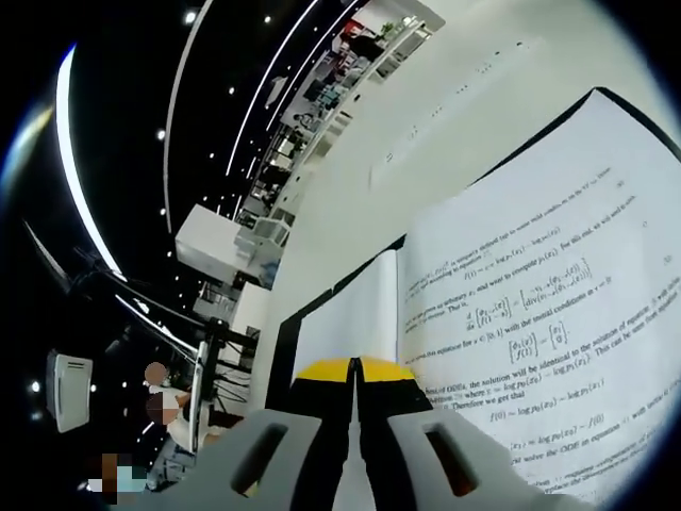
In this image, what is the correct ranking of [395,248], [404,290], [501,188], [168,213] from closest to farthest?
[501,188], [404,290], [395,248], [168,213]

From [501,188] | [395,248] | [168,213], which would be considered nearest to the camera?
[501,188]

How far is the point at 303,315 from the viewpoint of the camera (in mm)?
293

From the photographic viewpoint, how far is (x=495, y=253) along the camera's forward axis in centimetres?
8.4

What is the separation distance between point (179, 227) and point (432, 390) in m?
5.091

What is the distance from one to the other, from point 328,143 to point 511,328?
3116mm

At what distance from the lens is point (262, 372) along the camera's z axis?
377 millimetres

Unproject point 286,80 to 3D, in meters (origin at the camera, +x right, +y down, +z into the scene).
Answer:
(-1.689, -4.846, 4.433)

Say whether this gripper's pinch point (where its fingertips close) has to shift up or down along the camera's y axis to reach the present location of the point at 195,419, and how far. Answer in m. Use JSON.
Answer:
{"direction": "down", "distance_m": 0.272}

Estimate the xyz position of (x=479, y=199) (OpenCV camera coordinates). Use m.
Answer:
(0.070, -0.033, 0.103)

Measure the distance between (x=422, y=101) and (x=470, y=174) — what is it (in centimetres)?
20.5

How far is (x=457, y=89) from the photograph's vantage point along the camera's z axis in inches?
7.11

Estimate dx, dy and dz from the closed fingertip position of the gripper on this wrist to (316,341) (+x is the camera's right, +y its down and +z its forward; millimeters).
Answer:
(-38, 22, 96)

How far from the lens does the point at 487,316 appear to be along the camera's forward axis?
0.077 m

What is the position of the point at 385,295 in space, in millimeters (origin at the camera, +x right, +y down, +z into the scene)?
(23, 22, 142)

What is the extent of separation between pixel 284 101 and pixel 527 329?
666.6cm

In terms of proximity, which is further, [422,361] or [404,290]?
[404,290]

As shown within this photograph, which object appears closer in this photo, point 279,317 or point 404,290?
point 404,290

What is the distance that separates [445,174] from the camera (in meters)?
0.155

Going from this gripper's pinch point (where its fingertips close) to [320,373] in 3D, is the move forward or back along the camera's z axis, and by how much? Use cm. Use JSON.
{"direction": "back", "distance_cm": 3.9}

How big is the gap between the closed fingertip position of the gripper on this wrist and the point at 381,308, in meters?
0.038

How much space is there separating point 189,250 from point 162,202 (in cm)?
121.7

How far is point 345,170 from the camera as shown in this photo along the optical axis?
433 mm

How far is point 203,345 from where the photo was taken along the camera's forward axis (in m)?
0.394

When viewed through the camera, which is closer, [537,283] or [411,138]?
[537,283]

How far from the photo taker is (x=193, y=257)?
376.4 cm

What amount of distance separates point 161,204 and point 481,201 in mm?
4217
